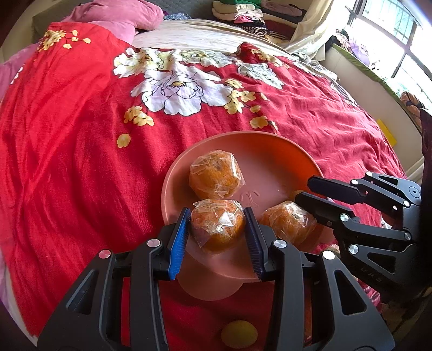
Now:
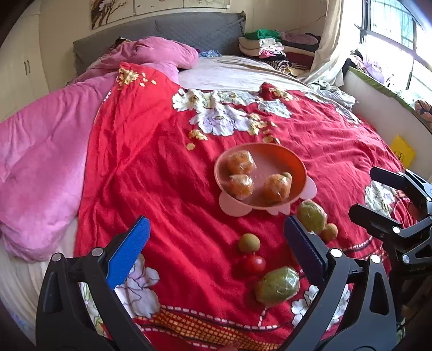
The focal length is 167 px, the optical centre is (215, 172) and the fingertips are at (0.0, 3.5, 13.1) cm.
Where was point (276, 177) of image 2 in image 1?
[291, 211]
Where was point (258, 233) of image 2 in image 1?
[253, 316]
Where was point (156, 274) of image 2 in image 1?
out of view
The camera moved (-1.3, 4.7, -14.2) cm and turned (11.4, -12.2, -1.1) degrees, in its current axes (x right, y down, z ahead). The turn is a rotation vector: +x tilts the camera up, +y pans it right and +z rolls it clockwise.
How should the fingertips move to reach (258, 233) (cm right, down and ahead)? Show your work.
Same point in image 1: (253, 316)
Lens distortion: too large to triangulate
Estimated depth ≈ 20.4 cm
Right of the camera ≈ 5.6 cm
Down from the camera ≈ 8.0 cm
From the fingertips = (right, down, depth) - fingertips = (5.6, 8.0, 20.4) - (0.0, 3.5, 13.1) = (5.6, 4.5, 7.3) cm
Between the fingers? no
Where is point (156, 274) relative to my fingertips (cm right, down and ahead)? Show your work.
Same point in image 1: out of view, so can't triangulate
Estimated depth ≈ 15.8 cm
Right of the camera ≈ -7.0 cm
Down from the camera ≈ 11.9 cm
From the fingertips = (right, down, depth) - fingertips = (-7.0, 11.9, 15.8) - (0.0, 3.5, 13.1) = (-7.0, 8.4, 2.7) cm
Between the fingers? no
